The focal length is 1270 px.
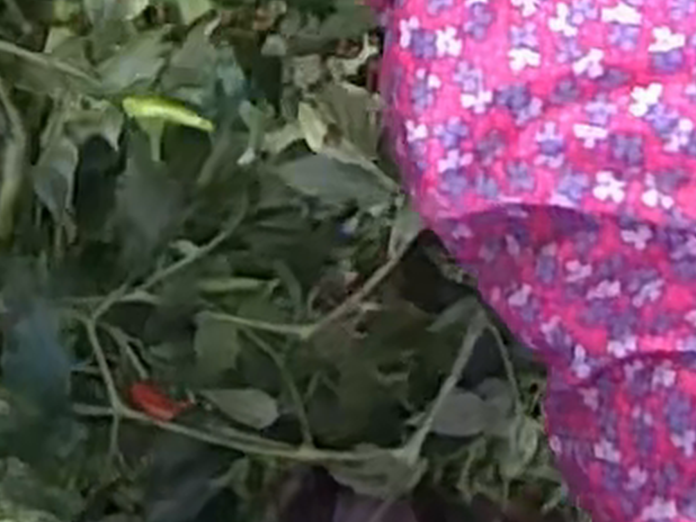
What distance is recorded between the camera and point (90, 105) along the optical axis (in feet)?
1.138

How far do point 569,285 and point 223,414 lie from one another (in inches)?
6.34

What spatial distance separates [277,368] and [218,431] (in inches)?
1.36

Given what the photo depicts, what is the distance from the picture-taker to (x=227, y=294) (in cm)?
45.5

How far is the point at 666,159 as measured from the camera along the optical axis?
1.005ft

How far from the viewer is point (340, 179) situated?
42.3 centimetres

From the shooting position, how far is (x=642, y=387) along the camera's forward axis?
0.291 meters

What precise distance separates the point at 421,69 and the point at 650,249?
7.3cm

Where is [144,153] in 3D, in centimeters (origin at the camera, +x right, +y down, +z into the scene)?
(-6.6, -3.5, 41.3)

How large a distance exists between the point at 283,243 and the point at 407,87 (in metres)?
0.138

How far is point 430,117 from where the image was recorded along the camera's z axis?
1.061ft

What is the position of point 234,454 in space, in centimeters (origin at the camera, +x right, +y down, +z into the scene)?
(-3.8, 6.5, 42.7)

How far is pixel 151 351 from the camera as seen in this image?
0.437m

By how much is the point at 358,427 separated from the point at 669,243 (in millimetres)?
179

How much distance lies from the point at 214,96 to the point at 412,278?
96mm

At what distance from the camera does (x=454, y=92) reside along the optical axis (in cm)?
32.0

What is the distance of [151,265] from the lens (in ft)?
1.402

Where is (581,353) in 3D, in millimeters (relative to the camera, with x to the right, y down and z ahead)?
(56, 22, 302)
